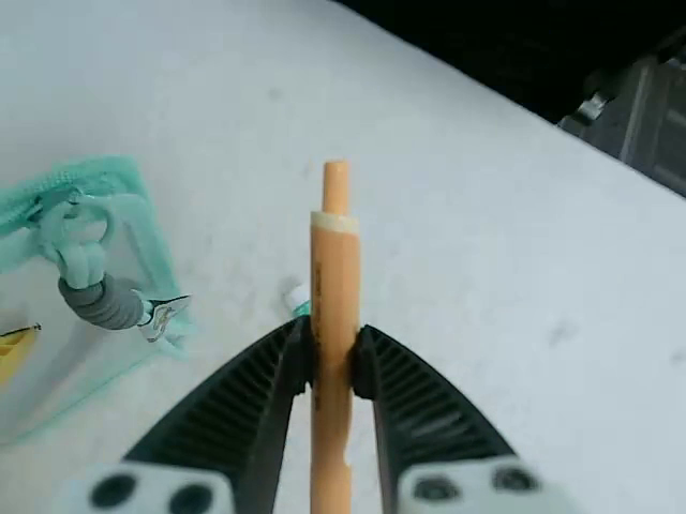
[request] Does the orange pen at pixel [333, 321] sit beyond the 23cm mark from the camera? Return JSON.
[reply] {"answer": false}
[request] Pixel [553, 300] is how far from the camera (cm)? Return JSON.
[reply] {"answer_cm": 47.2}
[request] Range to pixel [422, 82] (cm)? Return JSON.
[reply] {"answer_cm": 50.3}
[request] Estimate the real-world distance between the orange pen at pixel [333, 321] and pixel [422, 82]. (in cm) Return JSON.
[reply] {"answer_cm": 42.8}
[request] How far does pixel [45, 291] sit from pixel [422, 191] (cm)? Return JSON.
[reply] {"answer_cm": 32.3}
[request] distance camera pixel [207, 54]
(in cm) Return JSON.
[reply] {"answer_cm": 46.3}
